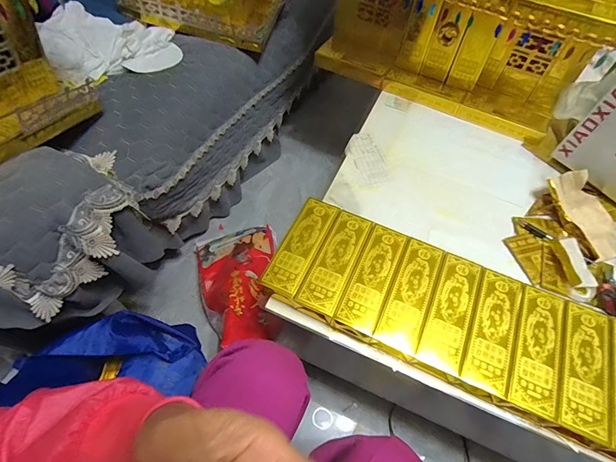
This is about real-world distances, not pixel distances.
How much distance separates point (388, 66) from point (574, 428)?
796mm

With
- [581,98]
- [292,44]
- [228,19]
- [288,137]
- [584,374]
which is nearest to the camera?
[584,374]

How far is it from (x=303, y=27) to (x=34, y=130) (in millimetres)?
818

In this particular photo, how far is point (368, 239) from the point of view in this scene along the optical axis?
60.7cm

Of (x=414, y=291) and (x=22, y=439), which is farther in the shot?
(x=414, y=291)

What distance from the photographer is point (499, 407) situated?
49.3cm

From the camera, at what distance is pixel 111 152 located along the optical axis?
72.9 cm

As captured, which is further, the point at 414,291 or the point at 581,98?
the point at 581,98

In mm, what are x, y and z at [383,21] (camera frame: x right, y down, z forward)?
(178, -493, 826)

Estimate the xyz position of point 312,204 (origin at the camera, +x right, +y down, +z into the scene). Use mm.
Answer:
(9, -49, 644)

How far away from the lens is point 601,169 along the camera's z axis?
67.6 centimetres

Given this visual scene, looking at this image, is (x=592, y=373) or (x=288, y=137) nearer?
(x=592, y=373)

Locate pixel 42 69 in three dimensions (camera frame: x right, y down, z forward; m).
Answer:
(-0.515, -0.312, 0.679)

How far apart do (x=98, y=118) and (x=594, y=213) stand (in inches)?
40.34

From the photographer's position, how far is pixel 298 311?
0.570 metres

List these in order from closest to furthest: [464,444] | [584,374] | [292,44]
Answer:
[584,374]
[464,444]
[292,44]

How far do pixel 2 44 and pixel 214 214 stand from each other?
1.971 ft

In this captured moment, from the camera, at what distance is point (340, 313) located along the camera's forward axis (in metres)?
0.537

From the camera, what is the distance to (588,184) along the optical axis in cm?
70.8

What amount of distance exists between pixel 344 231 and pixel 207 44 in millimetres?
616

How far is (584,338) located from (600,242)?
8.96 inches

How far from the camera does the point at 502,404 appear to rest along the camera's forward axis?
0.489m

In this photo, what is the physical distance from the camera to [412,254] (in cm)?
59.1
